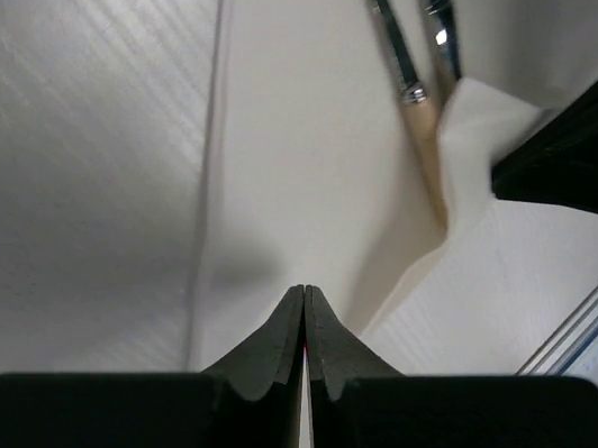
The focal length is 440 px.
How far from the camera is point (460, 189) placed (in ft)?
0.615

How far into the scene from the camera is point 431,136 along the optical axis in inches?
6.59

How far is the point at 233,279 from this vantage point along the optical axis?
15.7 centimetres

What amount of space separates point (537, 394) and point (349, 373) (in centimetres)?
4.7

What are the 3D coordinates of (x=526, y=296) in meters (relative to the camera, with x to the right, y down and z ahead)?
(0.149, 0.049, 0.285)

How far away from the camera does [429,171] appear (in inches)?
6.99

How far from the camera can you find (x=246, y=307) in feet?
0.541

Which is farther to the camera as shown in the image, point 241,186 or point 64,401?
point 241,186

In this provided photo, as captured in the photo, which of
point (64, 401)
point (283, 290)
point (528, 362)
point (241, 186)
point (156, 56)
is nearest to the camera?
point (64, 401)

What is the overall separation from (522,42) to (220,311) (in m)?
0.159

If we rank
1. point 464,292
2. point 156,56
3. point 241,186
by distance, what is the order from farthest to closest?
1. point 464,292
2. point 241,186
3. point 156,56

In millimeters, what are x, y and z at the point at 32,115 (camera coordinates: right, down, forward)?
(-66, -27, 111)

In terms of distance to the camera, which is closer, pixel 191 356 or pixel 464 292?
pixel 191 356

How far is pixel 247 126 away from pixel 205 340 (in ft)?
0.263

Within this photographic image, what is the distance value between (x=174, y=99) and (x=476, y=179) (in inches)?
5.13

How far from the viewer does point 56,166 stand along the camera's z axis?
0.388 ft

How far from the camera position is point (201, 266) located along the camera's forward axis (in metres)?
0.149

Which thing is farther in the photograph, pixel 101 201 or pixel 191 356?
pixel 191 356

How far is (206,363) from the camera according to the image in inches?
6.60

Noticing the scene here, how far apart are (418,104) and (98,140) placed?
0.106 meters

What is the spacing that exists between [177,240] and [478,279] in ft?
0.570

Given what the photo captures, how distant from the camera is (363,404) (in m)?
0.031

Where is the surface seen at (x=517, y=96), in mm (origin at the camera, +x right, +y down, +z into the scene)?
(93, -55, 190)
